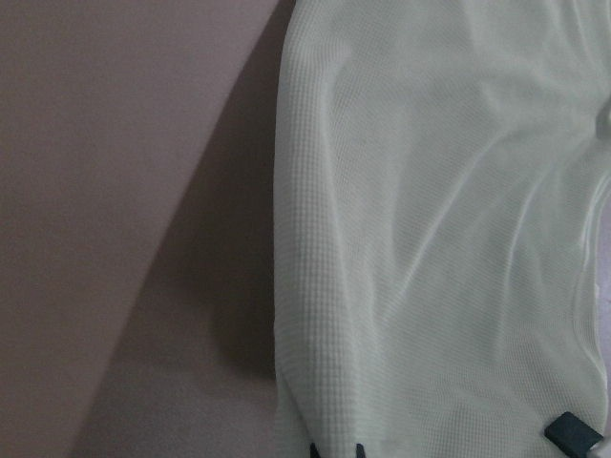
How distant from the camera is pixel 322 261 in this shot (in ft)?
0.521

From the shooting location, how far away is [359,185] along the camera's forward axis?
0.233 metres

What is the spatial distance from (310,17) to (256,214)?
10.2 centimetres

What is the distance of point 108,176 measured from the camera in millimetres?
175

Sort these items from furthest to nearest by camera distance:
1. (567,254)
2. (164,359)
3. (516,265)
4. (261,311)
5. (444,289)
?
(567,254)
(516,265)
(444,289)
(261,311)
(164,359)

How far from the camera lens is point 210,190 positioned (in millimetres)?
197

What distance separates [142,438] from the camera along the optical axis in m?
0.181

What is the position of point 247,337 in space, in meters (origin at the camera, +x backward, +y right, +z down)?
(-0.207, -0.027, 0.049)

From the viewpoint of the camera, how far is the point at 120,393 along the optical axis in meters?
0.177

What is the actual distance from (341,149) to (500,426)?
0.726ft

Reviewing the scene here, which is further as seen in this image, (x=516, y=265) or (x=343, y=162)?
(x=516, y=265)

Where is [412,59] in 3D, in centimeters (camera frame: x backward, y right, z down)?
(-25.9, 6.2, -10.0)

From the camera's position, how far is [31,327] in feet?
0.527

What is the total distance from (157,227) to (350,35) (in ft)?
0.463

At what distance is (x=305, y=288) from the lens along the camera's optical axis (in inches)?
6.03

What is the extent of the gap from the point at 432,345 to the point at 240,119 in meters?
0.176

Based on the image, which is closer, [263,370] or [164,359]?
[164,359]

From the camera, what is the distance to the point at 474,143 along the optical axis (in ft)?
0.960

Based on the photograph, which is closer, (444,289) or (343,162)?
(343,162)

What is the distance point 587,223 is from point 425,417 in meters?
0.222

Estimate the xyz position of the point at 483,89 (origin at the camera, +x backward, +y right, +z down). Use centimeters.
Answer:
(-29.6, 11.8, -9.5)

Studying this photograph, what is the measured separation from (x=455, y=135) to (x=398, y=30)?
75 millimetres

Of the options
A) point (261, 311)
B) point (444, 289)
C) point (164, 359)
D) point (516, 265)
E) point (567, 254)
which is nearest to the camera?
point (164, 359)
